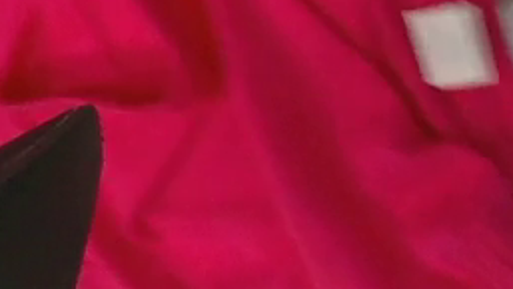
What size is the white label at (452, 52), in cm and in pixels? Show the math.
True size ≈ 2.7 cm
Opposite edges: (440, 7), (462, 86)
Size in pixels = √((462 - 440)² + (86 - 7)²) = 82 px
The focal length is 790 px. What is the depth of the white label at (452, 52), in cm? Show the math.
Distance from the camera = focal length × true size / size in pixels = 790 × 2.7 / 82 = 26.0 cm
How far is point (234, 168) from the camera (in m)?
0.297
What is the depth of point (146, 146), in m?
0.306
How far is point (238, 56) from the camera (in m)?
0.278
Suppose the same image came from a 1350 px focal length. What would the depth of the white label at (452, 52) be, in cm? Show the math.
Distance from the camera = focal length × true size / size in pixels = 1350 × 2.7 / 82 = 44.5 cm
